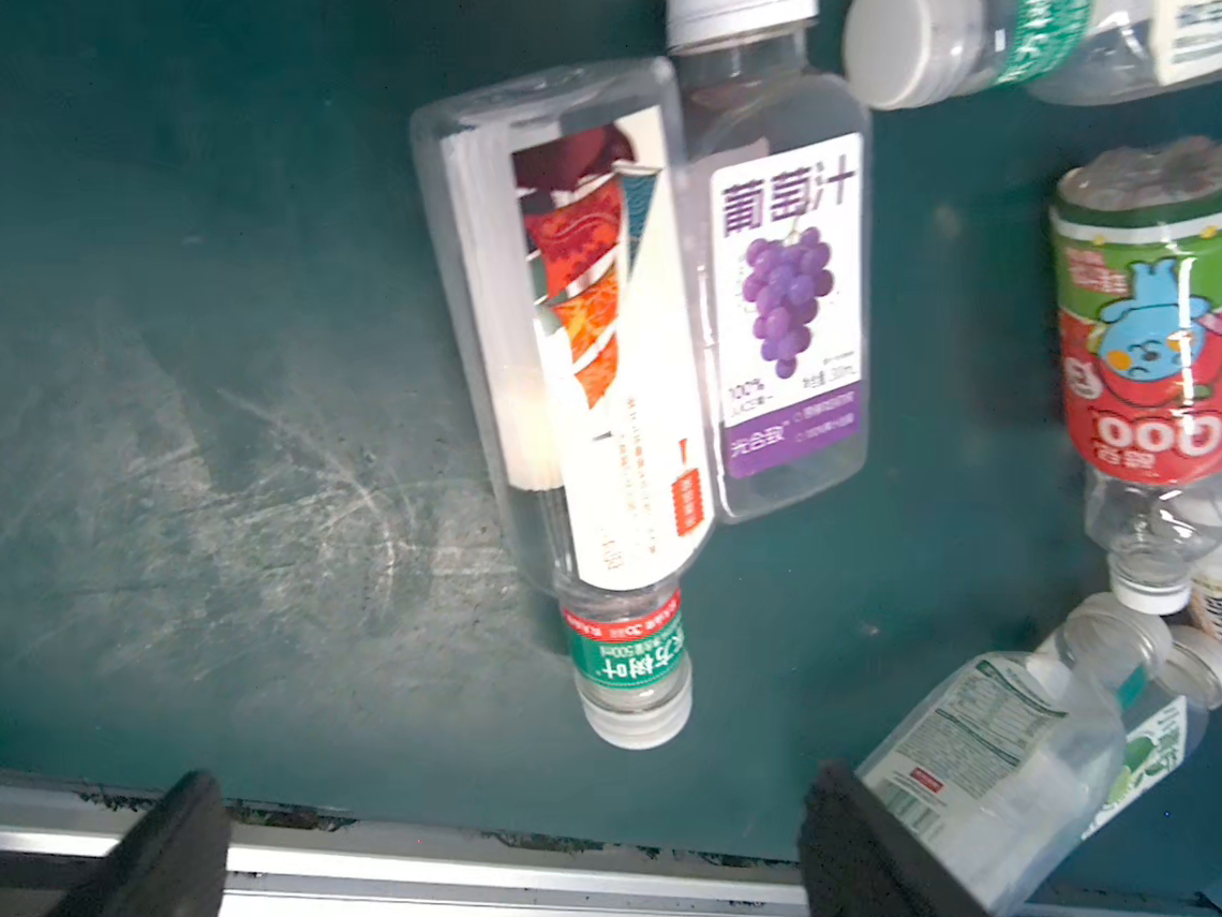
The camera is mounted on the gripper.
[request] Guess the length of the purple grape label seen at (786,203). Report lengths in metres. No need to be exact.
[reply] approx. 0.09 m
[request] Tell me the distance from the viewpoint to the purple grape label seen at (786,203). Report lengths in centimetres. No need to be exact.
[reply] approx. 21 cm
